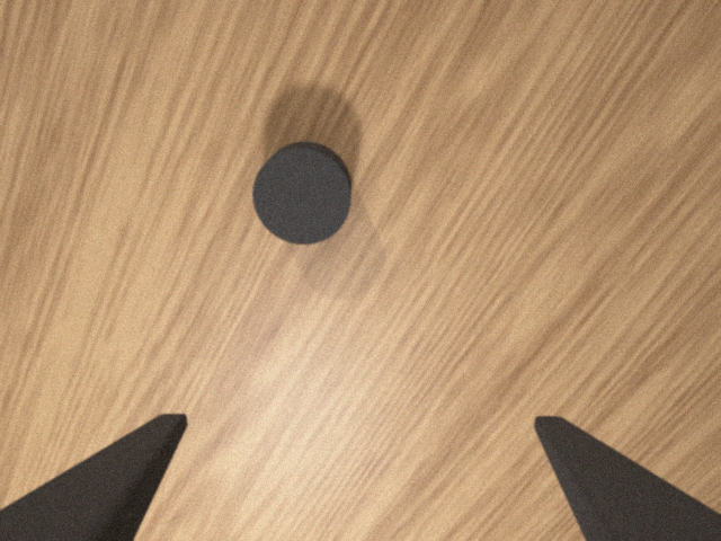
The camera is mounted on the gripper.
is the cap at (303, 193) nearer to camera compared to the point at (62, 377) Yes
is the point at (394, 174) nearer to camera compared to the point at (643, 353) Yes
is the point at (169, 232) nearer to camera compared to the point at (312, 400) Yes
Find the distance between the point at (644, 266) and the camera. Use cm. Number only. 23.6
